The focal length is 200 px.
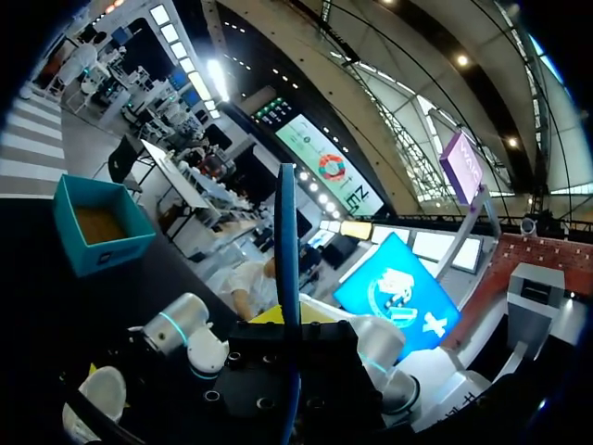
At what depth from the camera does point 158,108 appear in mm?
3675

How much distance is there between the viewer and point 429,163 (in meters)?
4.38

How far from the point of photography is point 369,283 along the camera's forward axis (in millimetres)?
1277

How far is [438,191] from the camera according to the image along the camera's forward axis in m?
4.41

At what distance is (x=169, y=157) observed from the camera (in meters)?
2.17

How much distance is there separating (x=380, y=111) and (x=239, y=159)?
484.3cm

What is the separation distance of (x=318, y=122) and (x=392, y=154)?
260.9 centimetres

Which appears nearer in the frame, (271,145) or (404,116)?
(404,116)

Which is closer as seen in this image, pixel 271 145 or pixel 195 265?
pixel 195 265

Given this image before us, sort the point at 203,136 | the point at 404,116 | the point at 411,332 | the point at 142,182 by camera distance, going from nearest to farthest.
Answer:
the point at 411,332 < the point at 142,182 < the point at 404,116 < the point at 203,136

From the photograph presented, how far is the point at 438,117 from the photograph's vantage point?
3391 mm

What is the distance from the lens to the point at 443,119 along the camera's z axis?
3.28m

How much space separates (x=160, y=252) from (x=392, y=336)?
3.198ft

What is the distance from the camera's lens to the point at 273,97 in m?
5.76

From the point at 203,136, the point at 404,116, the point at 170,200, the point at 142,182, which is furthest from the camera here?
the point at 203,136

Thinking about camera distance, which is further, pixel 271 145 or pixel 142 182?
pixel 271 145

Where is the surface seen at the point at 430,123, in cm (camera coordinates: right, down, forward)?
(364.6, -277.9, 378.8)

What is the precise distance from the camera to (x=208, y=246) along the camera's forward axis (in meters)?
2.33

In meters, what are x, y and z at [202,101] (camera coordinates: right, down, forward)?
(-3.077, -4.188, 5.027)

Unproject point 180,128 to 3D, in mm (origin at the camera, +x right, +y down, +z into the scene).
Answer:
(-3484, -3004, 4675)

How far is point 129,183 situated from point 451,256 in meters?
3.30

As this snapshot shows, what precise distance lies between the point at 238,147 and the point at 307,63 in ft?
11.72

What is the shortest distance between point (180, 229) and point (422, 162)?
6.00 m
